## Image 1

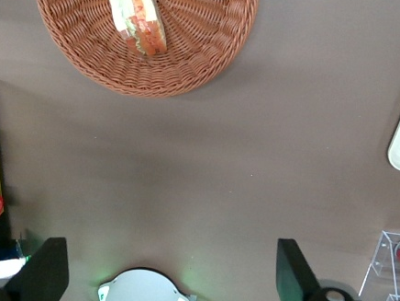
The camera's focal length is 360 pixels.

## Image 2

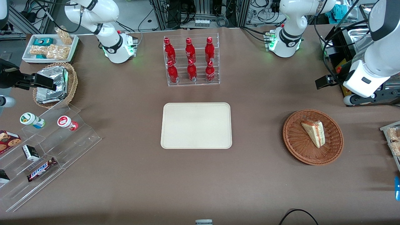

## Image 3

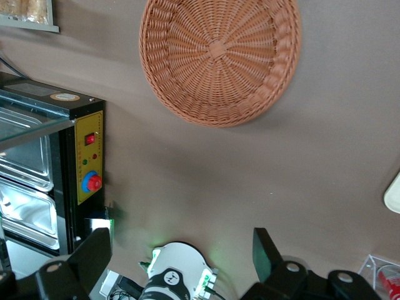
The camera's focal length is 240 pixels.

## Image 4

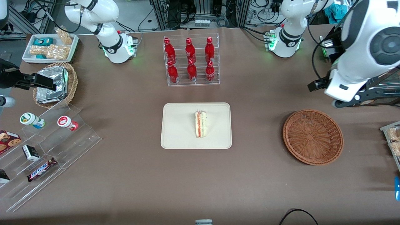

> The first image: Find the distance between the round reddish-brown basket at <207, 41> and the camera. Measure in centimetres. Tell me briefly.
Roughly 51 cm.
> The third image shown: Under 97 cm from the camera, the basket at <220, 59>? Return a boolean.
true
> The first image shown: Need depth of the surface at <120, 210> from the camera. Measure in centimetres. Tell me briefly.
It's 67 cm away.
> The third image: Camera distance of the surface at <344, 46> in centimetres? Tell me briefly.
The surface at <344, 46> sits about 42 cm away.
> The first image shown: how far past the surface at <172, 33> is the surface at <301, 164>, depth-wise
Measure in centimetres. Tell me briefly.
It's 9 cm deeper.
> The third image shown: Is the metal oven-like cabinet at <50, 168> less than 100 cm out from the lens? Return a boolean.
true
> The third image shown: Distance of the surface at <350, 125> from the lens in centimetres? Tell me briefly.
That's 47 cm.
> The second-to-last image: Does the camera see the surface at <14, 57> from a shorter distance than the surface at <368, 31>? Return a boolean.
false
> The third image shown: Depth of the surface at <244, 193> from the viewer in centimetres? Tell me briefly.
Around 59 cm.
